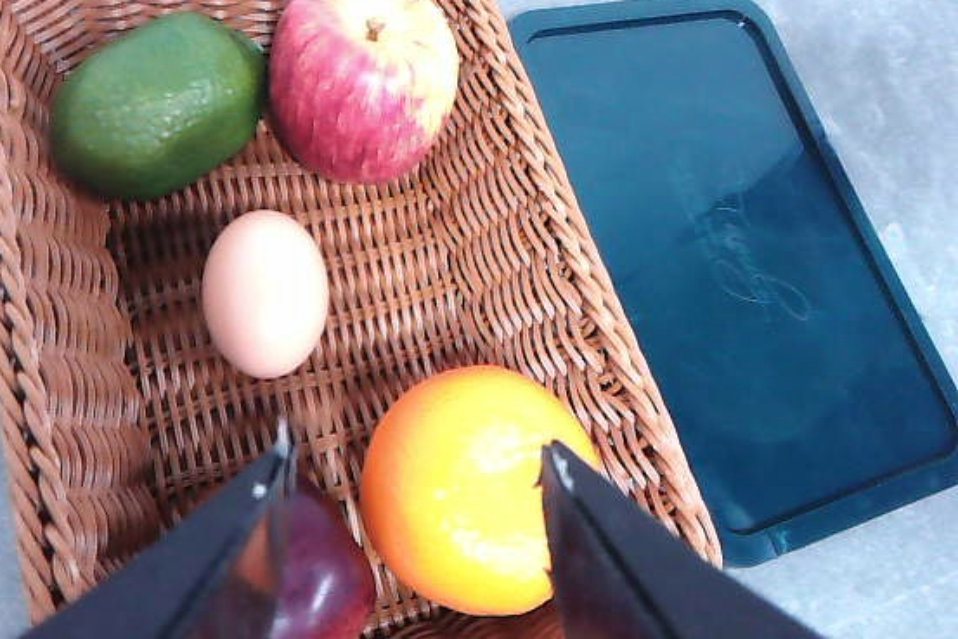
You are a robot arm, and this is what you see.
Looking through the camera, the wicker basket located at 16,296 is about 22.7 cm away.
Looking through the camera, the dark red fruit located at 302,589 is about 21.3 cm away.
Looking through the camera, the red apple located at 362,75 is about 26.9 cm away.
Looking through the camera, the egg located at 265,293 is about 26.1 cm away.
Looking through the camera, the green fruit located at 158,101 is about 26.4 cm away.
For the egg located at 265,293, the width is 4.3 cm.
